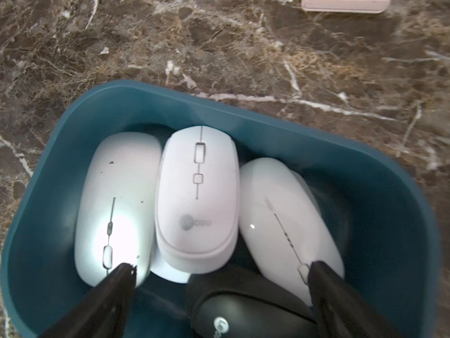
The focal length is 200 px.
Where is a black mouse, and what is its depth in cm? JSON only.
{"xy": [237, 305], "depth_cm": 12.6}
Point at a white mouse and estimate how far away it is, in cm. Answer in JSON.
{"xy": [284, 232], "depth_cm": 14.3}
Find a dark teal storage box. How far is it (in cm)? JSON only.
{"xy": [391, 248], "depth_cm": 12.9}
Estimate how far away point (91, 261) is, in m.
0.138
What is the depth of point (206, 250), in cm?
13.0
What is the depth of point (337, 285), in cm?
7.6
